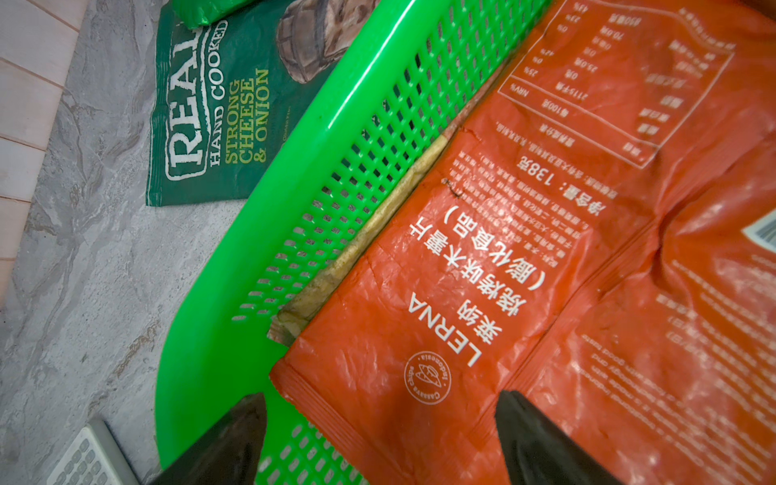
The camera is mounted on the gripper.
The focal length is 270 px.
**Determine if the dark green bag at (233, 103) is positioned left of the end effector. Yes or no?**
yes

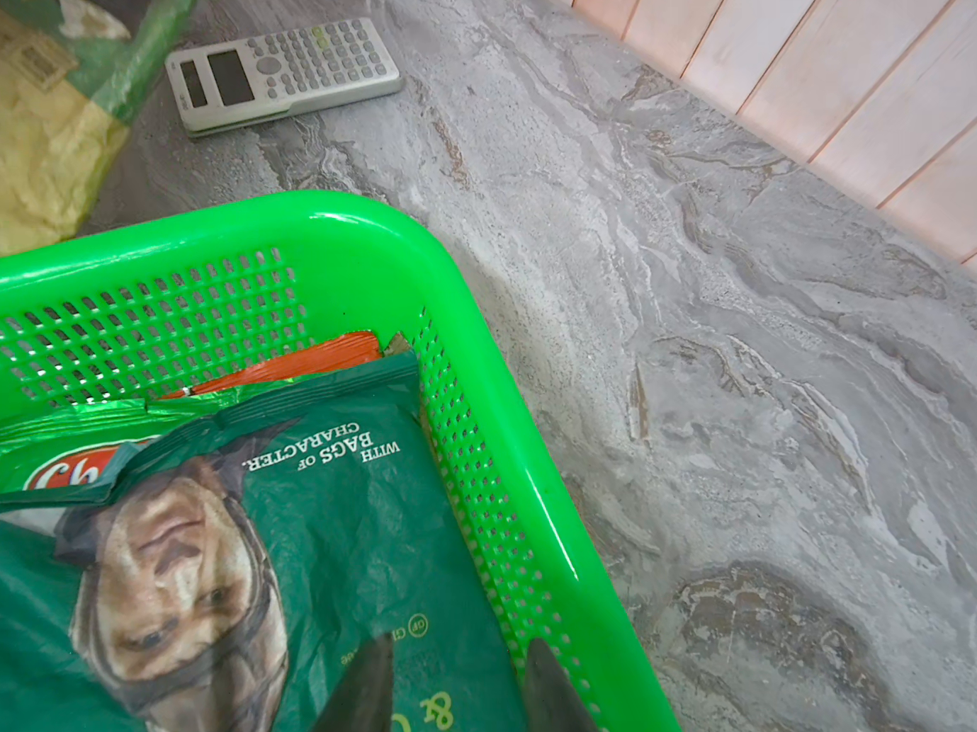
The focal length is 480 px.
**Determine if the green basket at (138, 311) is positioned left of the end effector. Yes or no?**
yes

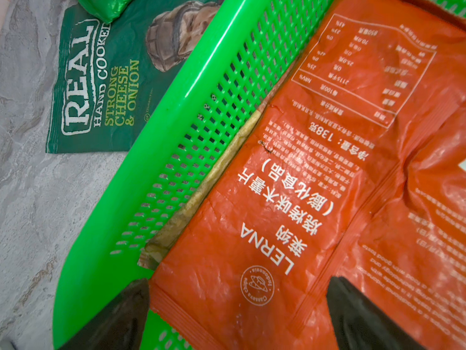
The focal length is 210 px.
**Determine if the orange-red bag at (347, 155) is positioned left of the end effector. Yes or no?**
no

